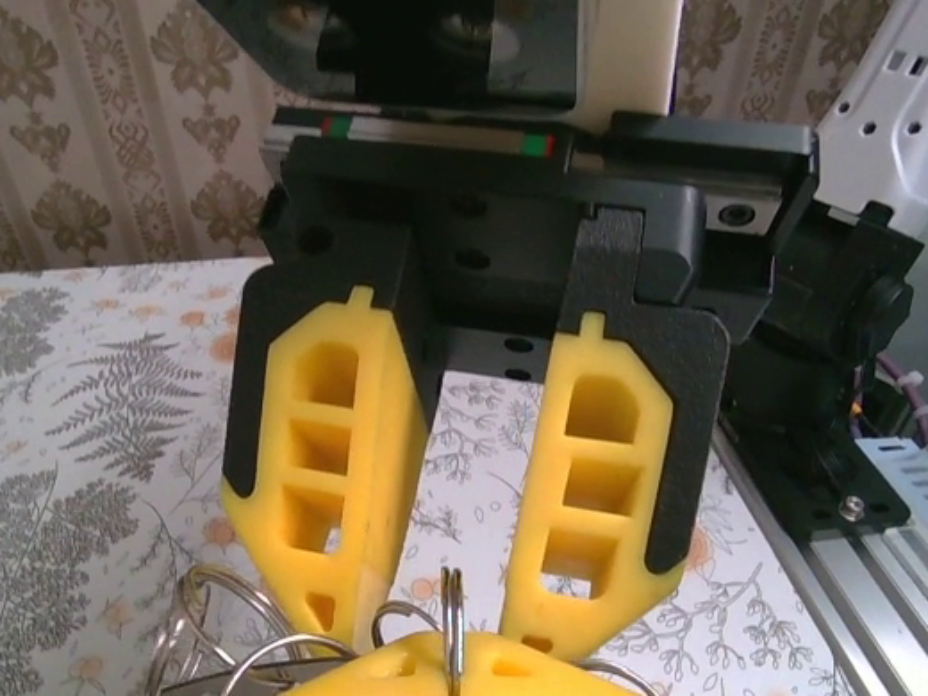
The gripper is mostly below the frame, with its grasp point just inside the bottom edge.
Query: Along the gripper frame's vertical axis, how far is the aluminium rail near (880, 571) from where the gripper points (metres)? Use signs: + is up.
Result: -0.164
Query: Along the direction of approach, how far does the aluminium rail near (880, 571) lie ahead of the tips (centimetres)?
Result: 22.3
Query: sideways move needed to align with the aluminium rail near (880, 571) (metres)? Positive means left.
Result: -0.231
